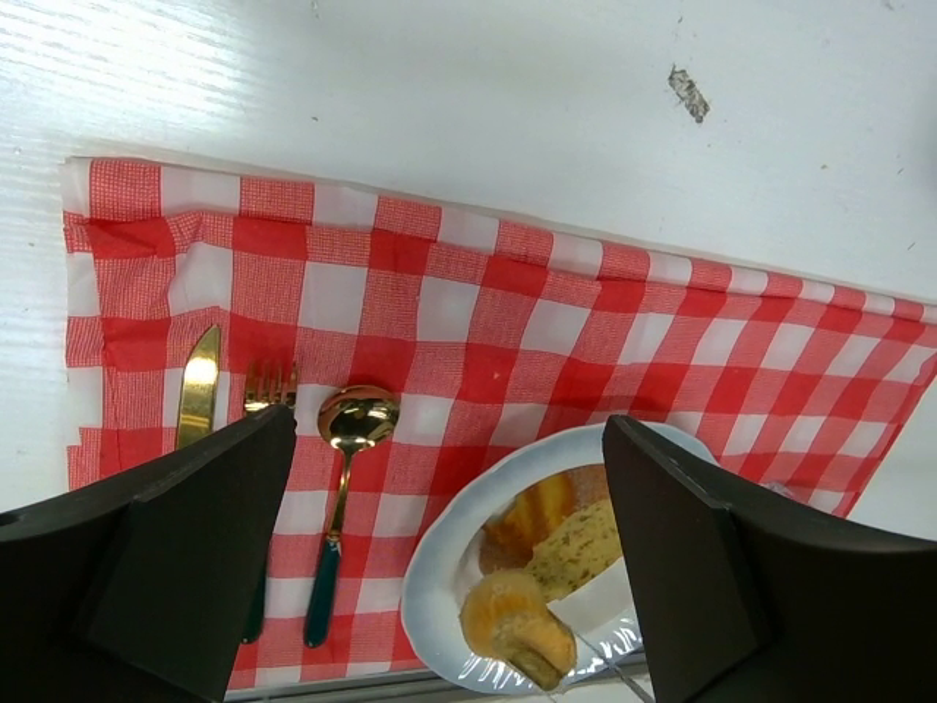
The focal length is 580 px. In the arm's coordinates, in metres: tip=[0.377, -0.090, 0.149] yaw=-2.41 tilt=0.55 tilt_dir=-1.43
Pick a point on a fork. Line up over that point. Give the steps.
Fork: at (265, 388)
Spot straight below the gripper: (368, 284)
Error right in the image: about -0.051 m
Error up in the image: about -0.047 m
Image right, in the arm's axes = (cos(yaw), sin(yaw)) = (cos(-2.41), sin(-2.41)) = (-0.744, -0.668)
Image up, in the arm's axes = (-sin(yaw), cos(yaw)) = (0.668, -0.744)
Move = error right * image right + error up * image up = -0.051 * (-0.744, -0.668) + (-0.047) * (0.668, -0.744) = (0.007, 0.069) m
Target = tip + move = (0.377, -0.090) + (0.007, 0.069) = (0.384, -0.021) m
Length of the move = sqrt(0.007^2 + 0.069^2) = 0.069 m
Already lined up (within 0.02 m)? 0.069 >= 0.02, so no
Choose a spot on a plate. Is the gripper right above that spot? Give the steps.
Plate: at (444, 570)
Spot straight below the gripper: (368, 284)
Error right in the image: about 0.027 m
Error up in the image: about -0.160 m
Image right, in the arm's axes = (cos(yaw), sin(yaw)) = (cos(-2.41), sin(-2.41)) = (-0.744, -0.668)
Image up, in the arm's axes = (-sin(yaw), cos(yaw)) = (0.668, -0.744)
Move = error right * image right + error up * image up = 0.027 * (-0.744, -0.668) + (-0.160) * (0.668, -0.744) = (-0.127, 0.101) m
Target = tip + move = (0.377, -0.090) + (-0.127, 0.101) = (0.250, 0.011) m
Length of the move = sqrt((-0.127)^2 + 0.101^2) = 0.162 m
Lined up (within 0.02 m)? 0.162 >= 0.02, so no
